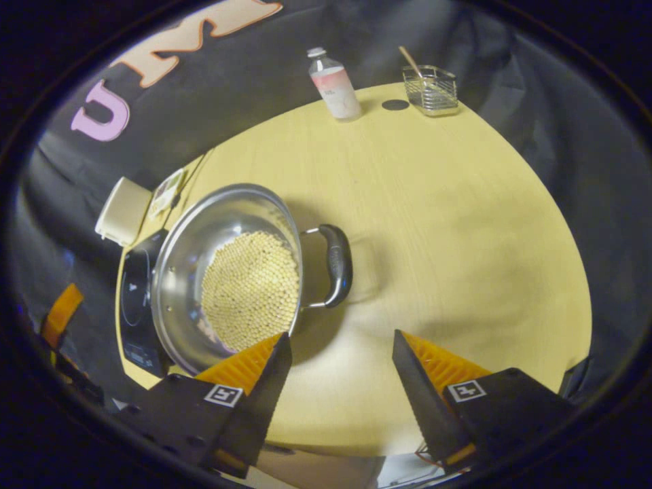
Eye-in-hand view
Let me know the depth of the steel pot at (189, 250). Reply in plain English.

The scene depth at the steel pot at (189, 250) is 12.0 in.

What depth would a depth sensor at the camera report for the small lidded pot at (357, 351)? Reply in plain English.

I don't see the small lidded pot anywhere in the frame.

In this image, is the point at (495, 258) over 5.7 in away from the camera? Return a boolean.

true

How far from the camera would you say the bottle at (334, 85) is? Reply in plain English.

The bottle at (334, 85) appears at a camera distance of 10.6 in.

Give me the depth of the point at (356, 296). Reply in plain English.

From where the picture was taken, the point at (356, 296) is about 8.9 in away.

